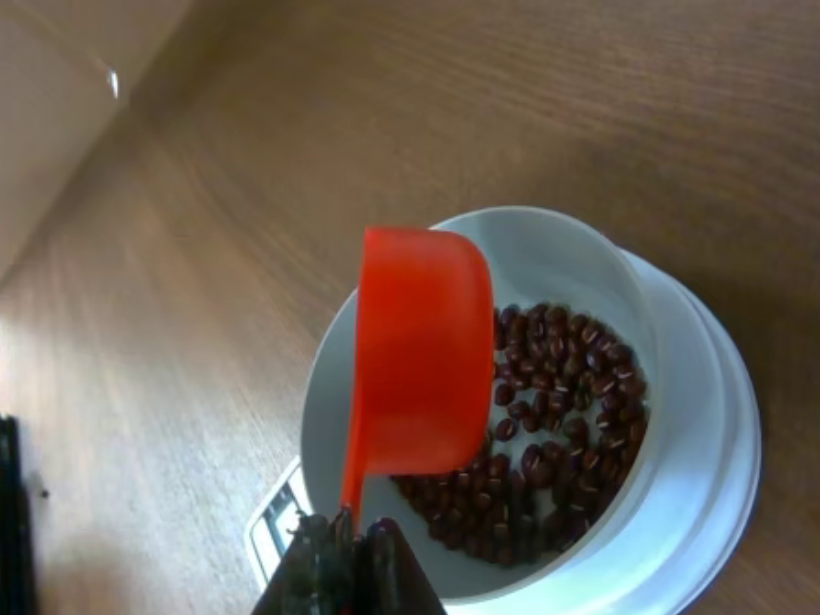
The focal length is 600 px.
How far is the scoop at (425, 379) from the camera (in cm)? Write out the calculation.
True size ≈ 2.6 cm
Opposite edges: (355, 373), (488, 385)
Size in pixels = √((488 - 355)² + (385 - 373)²) = 134 px
Distance from the camera = focal length · true size / size in pixels = 600 · 2.6 / 134 = 11.6 cm
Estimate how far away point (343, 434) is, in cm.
21.4
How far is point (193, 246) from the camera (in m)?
0.521
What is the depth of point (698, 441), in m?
0.169
